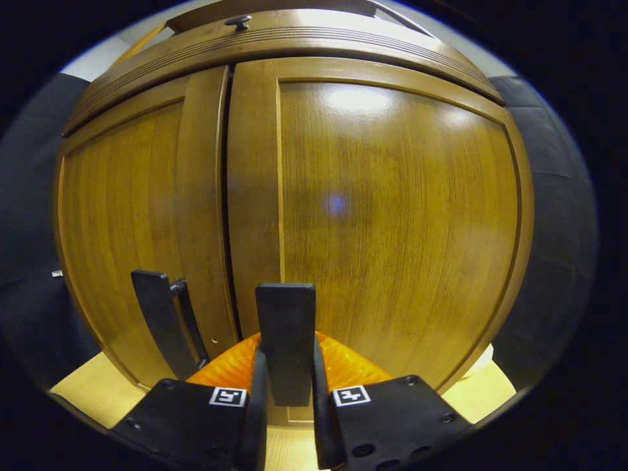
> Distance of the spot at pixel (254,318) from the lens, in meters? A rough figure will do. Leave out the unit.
0.13
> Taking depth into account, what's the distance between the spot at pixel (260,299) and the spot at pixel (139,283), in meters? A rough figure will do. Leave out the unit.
0.08
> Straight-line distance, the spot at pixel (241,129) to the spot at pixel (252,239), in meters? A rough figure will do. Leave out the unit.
0.08
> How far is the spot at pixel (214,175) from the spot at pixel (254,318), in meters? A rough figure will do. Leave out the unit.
0.11
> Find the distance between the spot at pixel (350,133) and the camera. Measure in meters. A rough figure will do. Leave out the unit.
0.13
